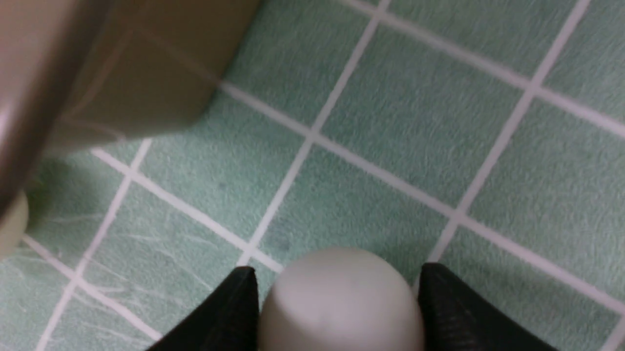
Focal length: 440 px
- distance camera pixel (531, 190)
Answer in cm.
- 11.9 cm.
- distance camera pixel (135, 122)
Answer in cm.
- 10.0 cm.
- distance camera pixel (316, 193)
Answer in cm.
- 13.1 cm.
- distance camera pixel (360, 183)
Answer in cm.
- 12.9 cm.
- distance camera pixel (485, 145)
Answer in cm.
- 12.3 cm.
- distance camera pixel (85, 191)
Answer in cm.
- 14.7 cm.
